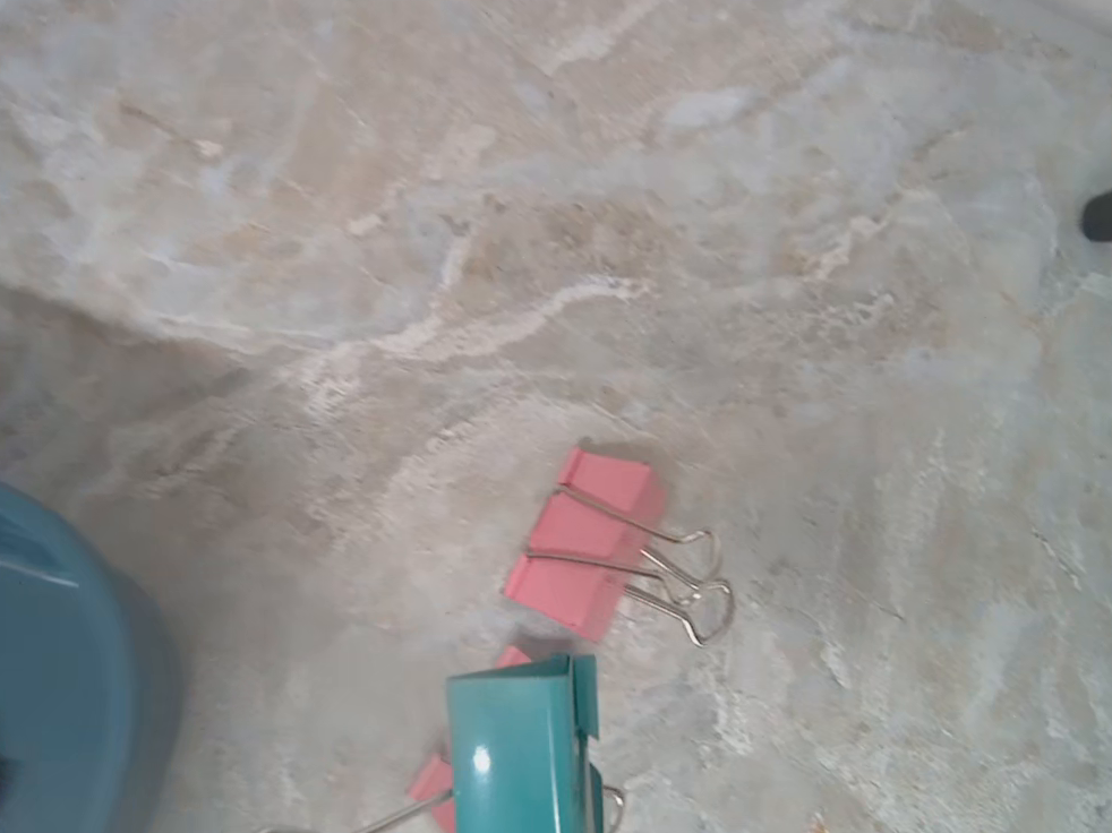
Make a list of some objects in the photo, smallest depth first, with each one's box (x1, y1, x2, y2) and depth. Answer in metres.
1. pink object: [504, 448, 666, 642], 0.222 m
2. pink binder clip: [504, 448, 734, 646], 0.229 m

